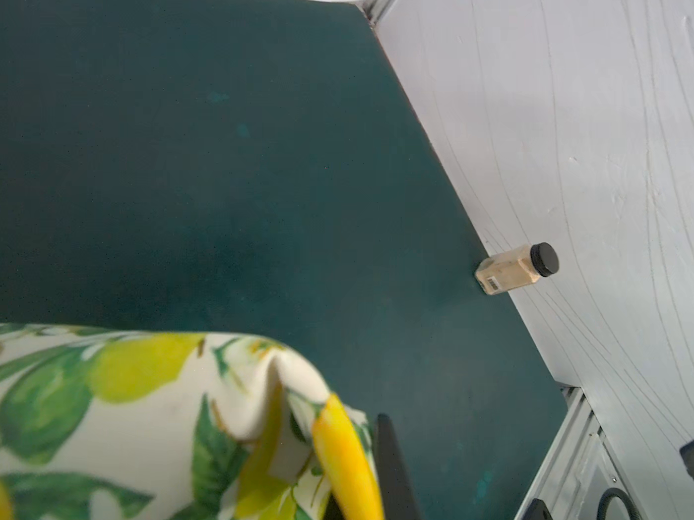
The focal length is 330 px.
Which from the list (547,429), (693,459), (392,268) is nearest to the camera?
(693,459)

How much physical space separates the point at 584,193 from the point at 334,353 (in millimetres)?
382

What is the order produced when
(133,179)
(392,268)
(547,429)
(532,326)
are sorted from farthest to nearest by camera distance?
(532,326)
(547,429)
(392,268)
(133,179)

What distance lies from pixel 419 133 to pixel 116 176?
412 mm

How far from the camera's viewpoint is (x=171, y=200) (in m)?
0.32

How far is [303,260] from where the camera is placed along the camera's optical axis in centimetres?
36.9

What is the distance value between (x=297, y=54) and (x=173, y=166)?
234mm

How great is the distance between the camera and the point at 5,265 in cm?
25.8

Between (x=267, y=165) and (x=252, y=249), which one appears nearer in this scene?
(x=252, y=249)

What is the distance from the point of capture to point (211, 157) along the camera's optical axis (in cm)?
35.3

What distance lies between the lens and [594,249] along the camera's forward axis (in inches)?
17.36

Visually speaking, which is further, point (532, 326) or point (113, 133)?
point (532, 326)

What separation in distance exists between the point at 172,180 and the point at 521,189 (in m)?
0.46

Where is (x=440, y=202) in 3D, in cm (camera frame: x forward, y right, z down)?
(50.6, 14.6, -8.4)

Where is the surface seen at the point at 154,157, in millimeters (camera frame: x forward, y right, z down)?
(327, -182, -91)

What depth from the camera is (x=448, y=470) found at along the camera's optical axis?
38.1cm

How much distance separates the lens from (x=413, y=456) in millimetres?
365

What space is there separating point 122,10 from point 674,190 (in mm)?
632

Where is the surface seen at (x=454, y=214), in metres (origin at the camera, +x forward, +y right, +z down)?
(0.514, 0.170, -0.067)

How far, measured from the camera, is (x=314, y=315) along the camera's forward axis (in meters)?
0.36

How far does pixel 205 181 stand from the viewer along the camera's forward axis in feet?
1.12

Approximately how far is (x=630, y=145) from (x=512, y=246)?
0.654 ft

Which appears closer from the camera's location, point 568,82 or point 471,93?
point 568,82
